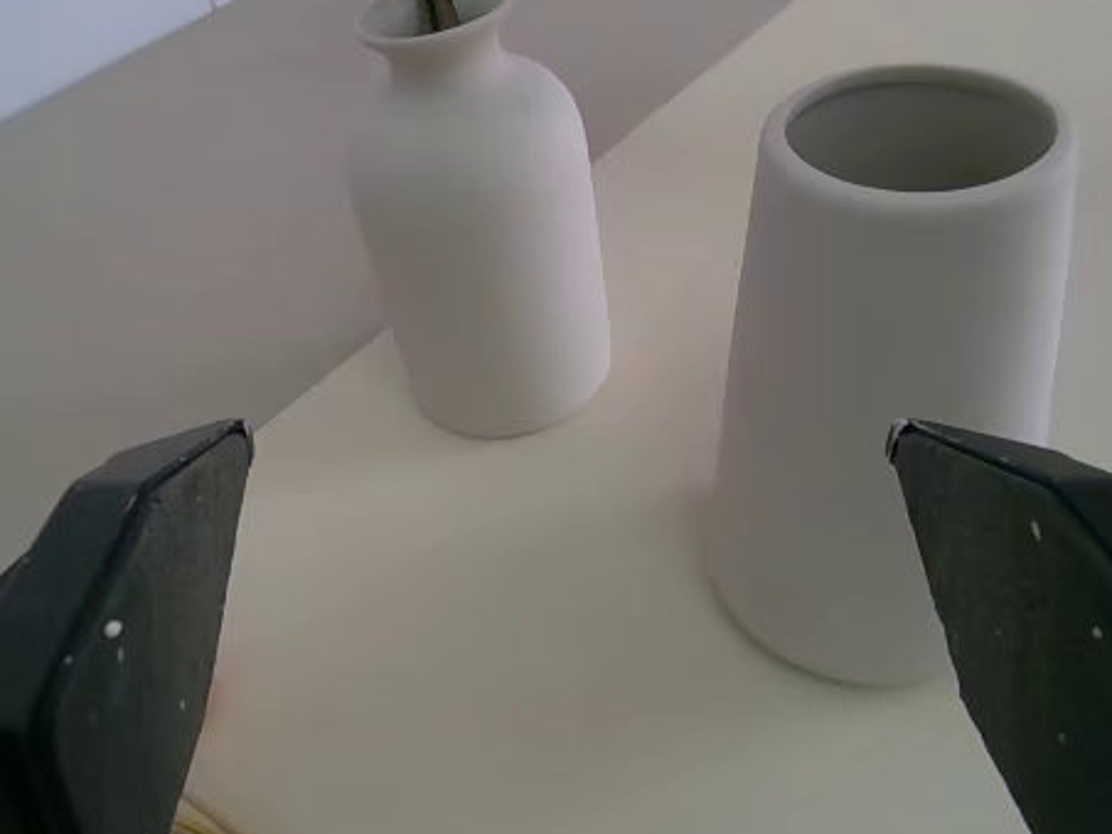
The width across the bottle vase at (478, 234) works out to 2.8 inches.
Of the cone vase at (894, 382) and the bottle vase at (478, 234), the shallower in depth is the cone vase.
